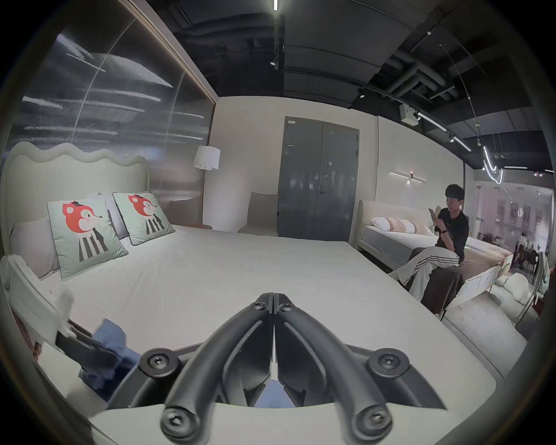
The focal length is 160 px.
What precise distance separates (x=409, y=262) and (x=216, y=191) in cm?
296.9

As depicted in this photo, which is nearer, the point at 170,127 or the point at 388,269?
the point at 170,127

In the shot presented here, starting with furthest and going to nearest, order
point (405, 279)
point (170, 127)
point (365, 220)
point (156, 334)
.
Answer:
point (365, 220)
point (170, 127)
point (405, 279)
point (156, 334)

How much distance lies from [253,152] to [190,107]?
4.399 ft

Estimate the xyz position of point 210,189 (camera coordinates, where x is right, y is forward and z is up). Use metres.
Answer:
(-1.233, 2.791, 0.624)

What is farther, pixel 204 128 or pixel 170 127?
pixel 204 128

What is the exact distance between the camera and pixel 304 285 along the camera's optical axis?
0.63 meters

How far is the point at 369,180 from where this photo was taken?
9.257 feet

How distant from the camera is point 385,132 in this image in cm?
261.2

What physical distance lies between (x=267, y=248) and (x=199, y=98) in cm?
269.3

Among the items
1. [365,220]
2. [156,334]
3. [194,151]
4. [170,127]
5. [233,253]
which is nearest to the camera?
[156,334]

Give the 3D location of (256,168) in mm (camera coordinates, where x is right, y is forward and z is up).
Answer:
(-378, 2774, 964)

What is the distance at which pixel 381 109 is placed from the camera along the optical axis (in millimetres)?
2545

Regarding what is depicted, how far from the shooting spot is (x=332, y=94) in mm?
2232

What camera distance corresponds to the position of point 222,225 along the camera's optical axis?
9.503ft

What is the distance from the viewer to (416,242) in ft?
5.25

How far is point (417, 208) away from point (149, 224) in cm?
453.1

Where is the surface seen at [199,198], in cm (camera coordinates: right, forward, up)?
(-139.7, 270.9, 44.8)

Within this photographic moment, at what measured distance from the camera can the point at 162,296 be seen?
42.3 cm

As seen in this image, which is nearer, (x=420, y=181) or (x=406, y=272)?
(x=406, y=272)

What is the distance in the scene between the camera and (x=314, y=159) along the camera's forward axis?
2.76m

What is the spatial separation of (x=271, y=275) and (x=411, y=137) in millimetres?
4242

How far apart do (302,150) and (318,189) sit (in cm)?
75.1
